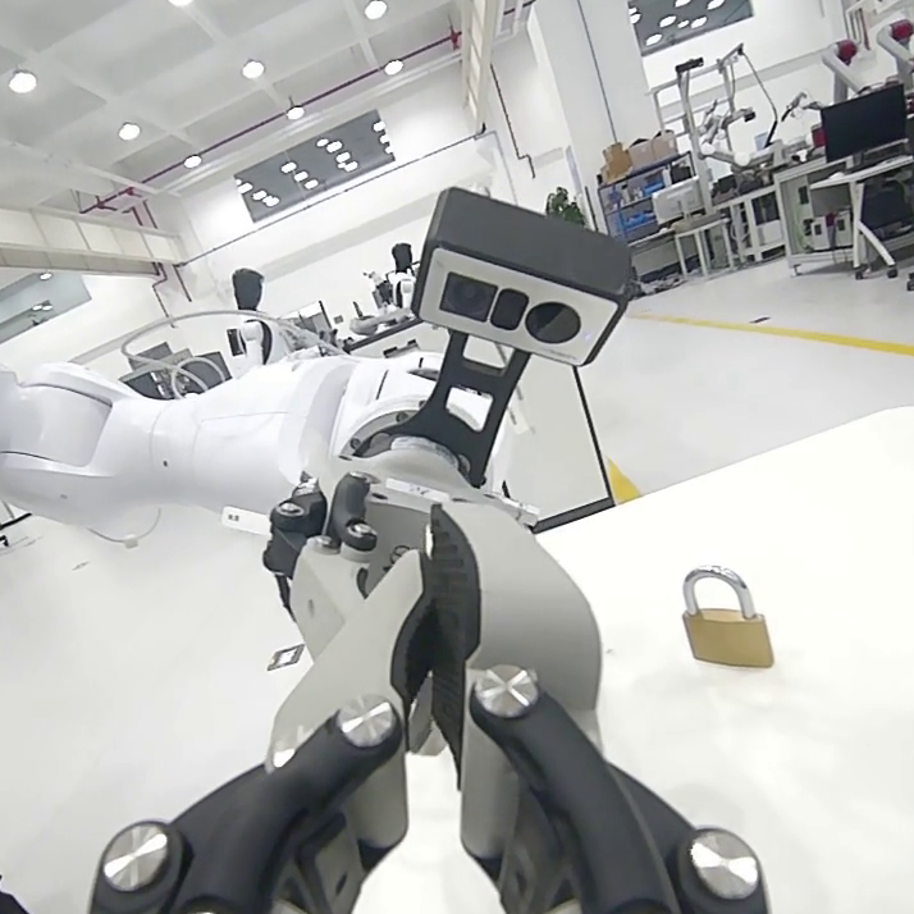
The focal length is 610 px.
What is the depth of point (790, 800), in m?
0.265
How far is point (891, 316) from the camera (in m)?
3.359
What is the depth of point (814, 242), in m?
5.171
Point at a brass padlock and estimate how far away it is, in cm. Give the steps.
Position in the image: (731, 624)
Edges: (685, 629), (756, 611)
Span in pixels = √((756 − 685)² + (629 − 611)²) = 73 px
Physical span ≈ 4.0 cm
Distance from the camera = focal length × physical span ÷ span in pixels = 610 × 4.0 ÷ 73 = 33.4 cm
